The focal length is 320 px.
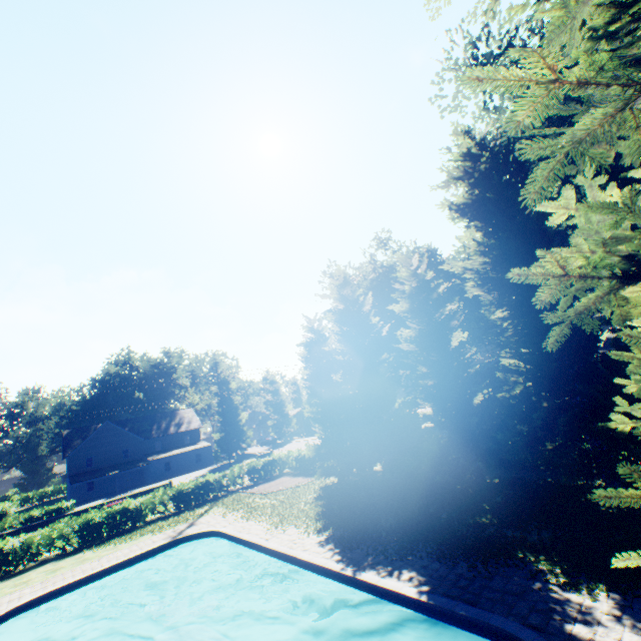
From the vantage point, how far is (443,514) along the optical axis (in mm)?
13078

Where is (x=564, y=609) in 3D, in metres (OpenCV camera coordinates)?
(5.18, 6.14, 6.81)

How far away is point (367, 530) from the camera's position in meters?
13.2

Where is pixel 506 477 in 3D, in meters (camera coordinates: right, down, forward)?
(9.08, 7.66, 15.66)

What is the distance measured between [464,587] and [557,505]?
18.7 feet

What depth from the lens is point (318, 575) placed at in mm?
11344

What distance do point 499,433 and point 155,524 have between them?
23.4m

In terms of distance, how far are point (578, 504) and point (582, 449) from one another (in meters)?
1.89

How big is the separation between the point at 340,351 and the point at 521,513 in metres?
12.7

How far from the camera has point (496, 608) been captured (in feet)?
23.9

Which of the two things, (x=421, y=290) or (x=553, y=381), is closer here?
(x=553, y=381)

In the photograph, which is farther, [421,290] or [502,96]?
[502,96]

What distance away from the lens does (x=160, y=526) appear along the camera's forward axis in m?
21.4

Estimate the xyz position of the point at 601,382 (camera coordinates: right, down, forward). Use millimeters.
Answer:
(9697, 2126, 11062)

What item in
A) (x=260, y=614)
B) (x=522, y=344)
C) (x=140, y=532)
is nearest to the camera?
(x=522, y=344)

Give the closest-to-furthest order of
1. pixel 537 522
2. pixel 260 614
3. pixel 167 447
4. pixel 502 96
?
pixel 537 522 → pixel 260 614 → pixel 502 96 → pixel 167 447

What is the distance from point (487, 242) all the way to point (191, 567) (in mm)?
22860

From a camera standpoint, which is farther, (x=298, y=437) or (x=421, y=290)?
(x=298, y=437)

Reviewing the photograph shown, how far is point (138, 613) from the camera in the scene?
1631cm

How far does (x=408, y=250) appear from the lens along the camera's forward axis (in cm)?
4309

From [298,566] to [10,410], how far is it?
99872mm

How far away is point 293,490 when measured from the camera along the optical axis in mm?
23094

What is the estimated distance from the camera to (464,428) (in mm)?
14727
